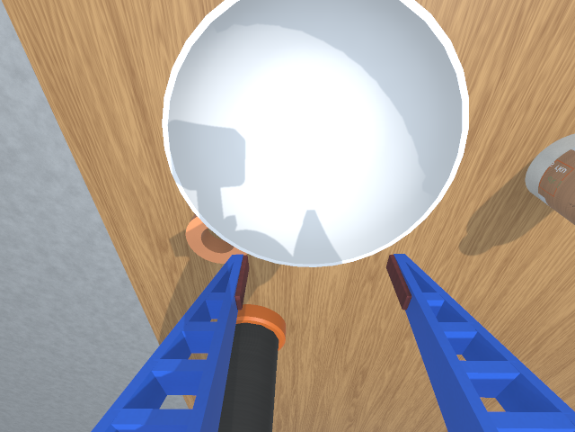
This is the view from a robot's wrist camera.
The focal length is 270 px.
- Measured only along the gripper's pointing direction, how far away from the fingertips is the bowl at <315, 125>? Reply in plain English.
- That'd be 12.1 cm.
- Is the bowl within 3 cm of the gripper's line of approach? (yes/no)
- Yes.
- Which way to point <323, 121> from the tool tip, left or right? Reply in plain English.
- Confirmed: right.
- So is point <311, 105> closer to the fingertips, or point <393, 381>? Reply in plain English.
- Point <311, 105> is nearer.
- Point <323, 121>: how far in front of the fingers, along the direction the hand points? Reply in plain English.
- 12.1 cm.
